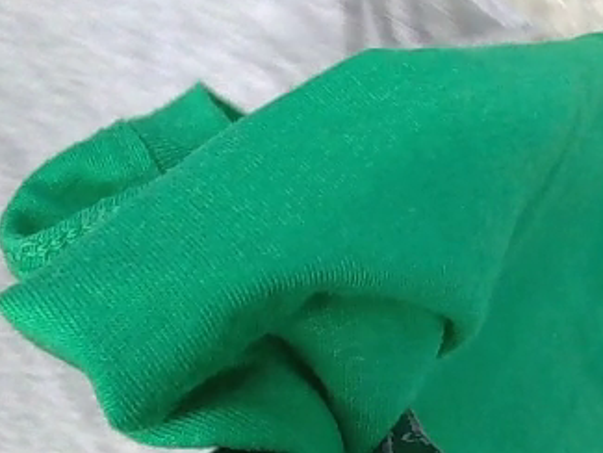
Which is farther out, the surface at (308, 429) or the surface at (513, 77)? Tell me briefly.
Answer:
The surface at (513, 77) lies farther out.
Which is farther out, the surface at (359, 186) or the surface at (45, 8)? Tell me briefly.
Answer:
The surface at (45, 8) lies farther out.
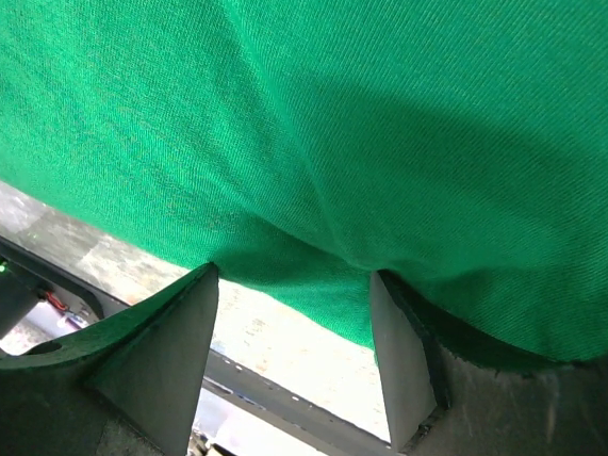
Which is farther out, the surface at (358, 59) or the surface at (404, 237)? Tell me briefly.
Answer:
The surface at (404, 237) lies farther out.
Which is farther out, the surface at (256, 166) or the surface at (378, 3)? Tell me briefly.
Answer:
The surface at (256, 166) lies farther out.
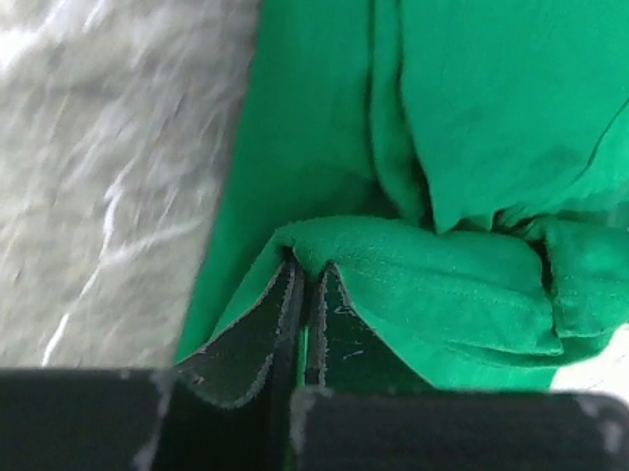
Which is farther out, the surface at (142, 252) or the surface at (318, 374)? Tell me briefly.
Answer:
The surface at (142, 252) lies farther out.
